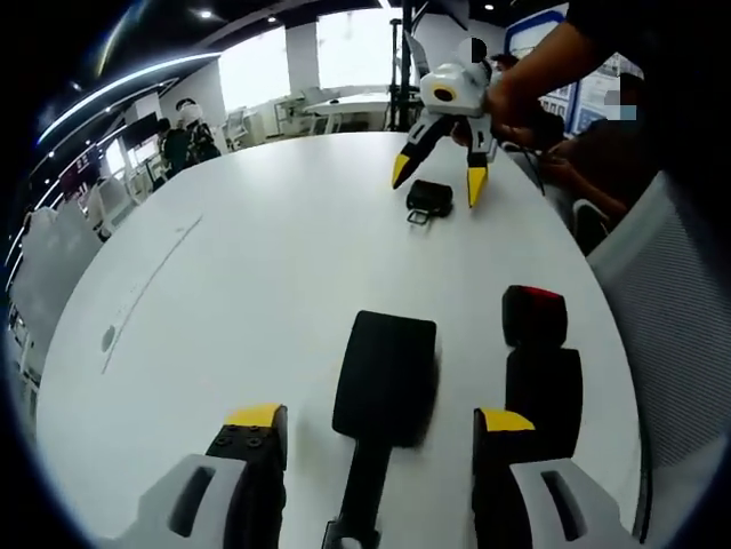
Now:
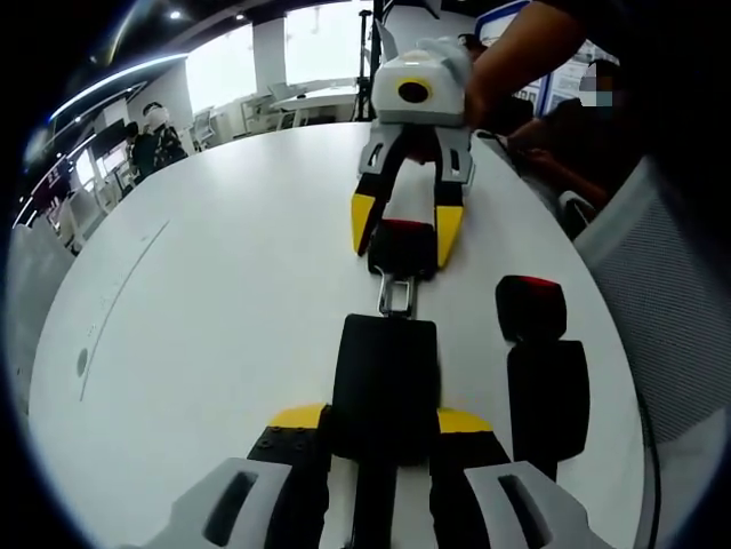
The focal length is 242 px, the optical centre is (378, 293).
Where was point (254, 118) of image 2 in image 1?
[287, 120]
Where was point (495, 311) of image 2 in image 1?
[500, 318]
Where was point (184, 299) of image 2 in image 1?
[214, 286]
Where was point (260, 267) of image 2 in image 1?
[289, 263]
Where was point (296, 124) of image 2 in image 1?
[329, 128]
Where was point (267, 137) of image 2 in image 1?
[300, 142]
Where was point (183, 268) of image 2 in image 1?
[215, 259]
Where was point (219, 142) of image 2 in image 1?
[252, 142]
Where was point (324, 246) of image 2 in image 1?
[349, 249]
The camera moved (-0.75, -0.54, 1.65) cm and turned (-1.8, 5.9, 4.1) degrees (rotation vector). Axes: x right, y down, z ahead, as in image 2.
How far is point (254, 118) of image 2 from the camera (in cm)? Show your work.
Match in image 1: (287, 120)
Lens distortion: too large to triangulate
Depth ≈ 297.8 cm
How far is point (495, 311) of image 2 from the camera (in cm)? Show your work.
Match in image 1: (500, 318)
Lens distortion: too large to triangulate
Depth ≈ 16.6 cm
